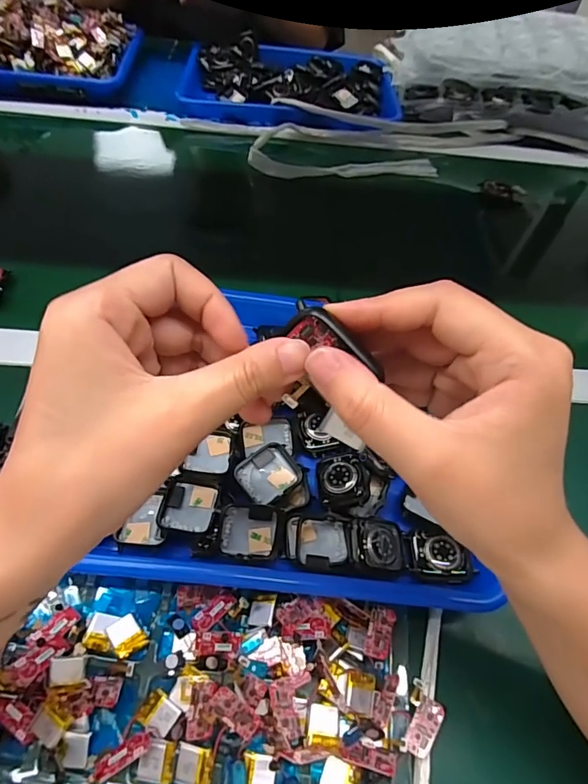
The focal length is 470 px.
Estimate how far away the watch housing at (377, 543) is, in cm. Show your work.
Edge pixels: (377, 520), (377, 572)
Actual size: about 3.4 cm
Size in pixels = 572 - 520 = 52 px
Depth = focal length * actual size / size in pixels = 470 * 3.4 / 52 = 30.7 cm
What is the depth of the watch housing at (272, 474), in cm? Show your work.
Edge pixels: (244, 491), (291, 458)
Actual size: about 4.1 cm
Size in pixels = sqrt((291 - 244)^2 + (491 - 458)^2) = 57 px
Depth = focal length * actual size / size in pixels = 470 * 4.1 / 57 = 33.8 cm
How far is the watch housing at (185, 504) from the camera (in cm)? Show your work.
Edge pixels: (164, 504), (215, 512)
Actual size: about 3.4 cm
Size in pixels = sqrt((215 - 164)^2 + (512 - 504)^2) = 52 px
Depth = focal length * actual size / size in pixels = 470 * 3.4 / 52 = 30.7 cm
